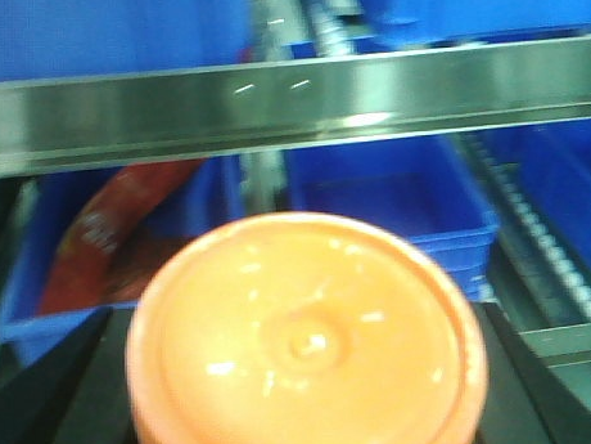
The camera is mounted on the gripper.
Prompt: For the shelf rail at (303, 103) and the orange round-topped container at (306, 335), which is farther from the camera?
1) the shelf rail 2) the orange round-topped container
Response: 1) the shelf rail

Prompt: Which is farther from the spot the photo was taken from, the spot at (569, 17) or the spot at (402, 398)?
1) the spot at (569, 17) 2) the spot at (402, 398)
Response: 1) the spot at (569, 17)

Prompt: What distance separates the spot at (233, 335) from the camera?
1) 2.0 centimetres 2) 1.0 centimetres 3) 4.2 centimetres 4) 8.8 centimetres
Response: 4) 8.8 centimetres

Prompt: Depth reading at the spot at (174, 68)?
1) 62.9 centimetres 2) 135.9 centimetres
Response: 1) 62.9 centimetres

Prompt: depth check: the spot at (66, 247) vs the spot at (159, 148), which is farther
1) the spot at (159, 148) 2) the spot at (66, 247)
Response: 2) the spot at (66, 247)

Prompt: Range to the spot at (572, 209)?
1) 226.3 centimetres 2) 159.5 centimetres 3) 112.4 centimetres 4) 321.1 centimetres
Response: 3) 112.4 centimetres

